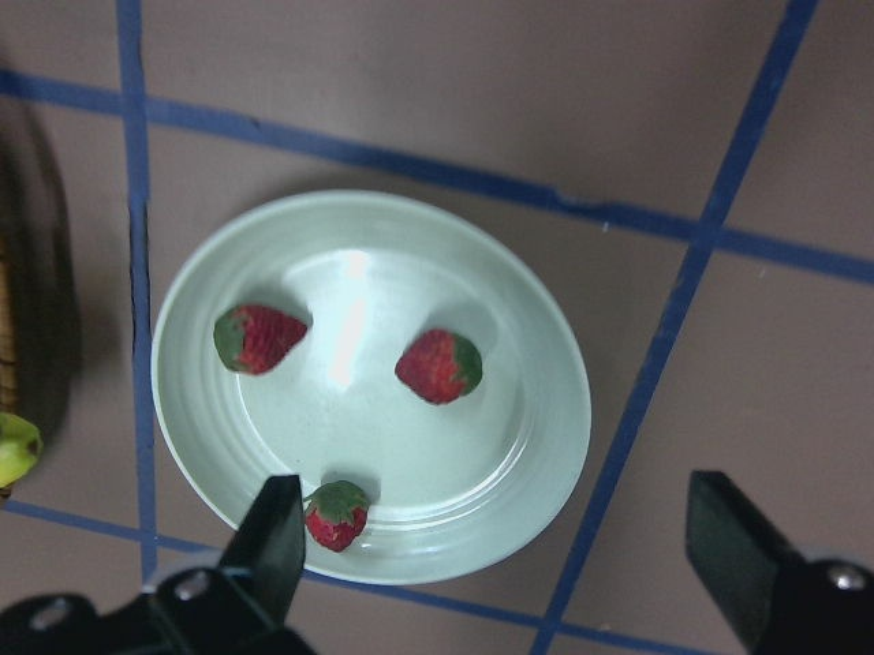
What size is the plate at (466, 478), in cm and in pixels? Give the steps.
Actual size ≈ 19.4 cm
Edge pixels: (176, 278), (568, 495)
Size in pixels = √((568 - 176)² + (495 - 278)²) = 448 px
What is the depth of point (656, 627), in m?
0.36
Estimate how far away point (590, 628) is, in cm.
36.5
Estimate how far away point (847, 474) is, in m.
0.30
